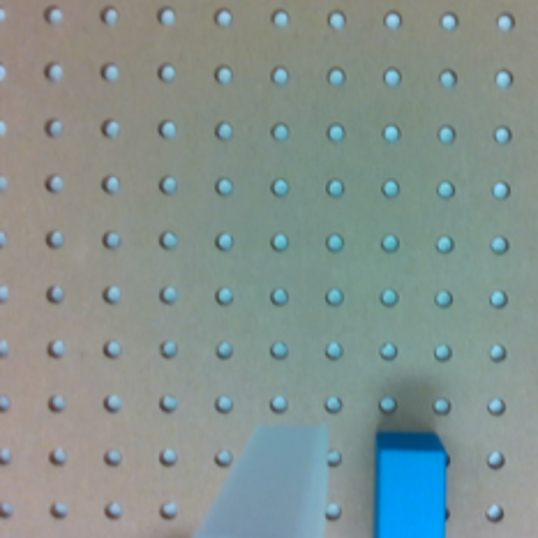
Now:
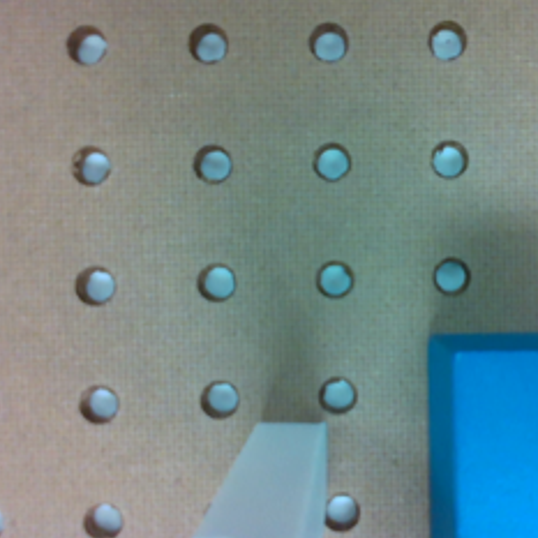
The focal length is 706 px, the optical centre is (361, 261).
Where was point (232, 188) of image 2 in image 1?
[287, 361]
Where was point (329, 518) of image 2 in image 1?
[327, 513]
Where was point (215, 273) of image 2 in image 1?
[278, 399]
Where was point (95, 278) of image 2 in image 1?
[223, 399]
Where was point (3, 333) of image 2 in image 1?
[181, 424]
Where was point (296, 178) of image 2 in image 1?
[317, 357]
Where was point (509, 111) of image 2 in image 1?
[417, 330]
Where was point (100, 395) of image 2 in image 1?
[223, 453]
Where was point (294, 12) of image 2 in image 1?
[319, 282]
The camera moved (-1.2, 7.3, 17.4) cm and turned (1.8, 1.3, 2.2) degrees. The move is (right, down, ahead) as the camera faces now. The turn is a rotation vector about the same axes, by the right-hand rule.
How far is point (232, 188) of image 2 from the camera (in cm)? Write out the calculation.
Same point in image 1: (287, 361)
Lens distortion: small
Corrected for the turn = (287, 361) rotated by (-1.8, -1.3, -2.2) degrees = (275, 387)
Disparity in y = 387 − 188 = 199 px
Pixels from centre = 387 − 261 = 126 px
Depth = (focal length × move down − pixels from centre × move ahead) ÷ disparity = (706 × 7.3 − 126 × 17.4) ÷ 199 = (5153.8 − 2192.4) ÷ 199 = 2961.4 ÷ 199 = 14.9 cm
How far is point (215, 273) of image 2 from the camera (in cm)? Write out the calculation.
Same point in image 1: (278, 399)
Lens distortion: small
Corrected for the turn = (278, 399) rotated by (-1.8, -1.3, -2.2) degrees = (267, 426)
Disparity in y = 426 − 273 = 153 px
Pixels from centre = 426 − 261 = 165 px
Depth = (focal length × move down − pixels from centre × move ahead) ÷ disparity = (706 × 7.3 − 165 × 17.4) ÷ 153 = (5153.8 − 2871) ÷ 153 = 2282.8 ÷ 153 = 14.9 cm
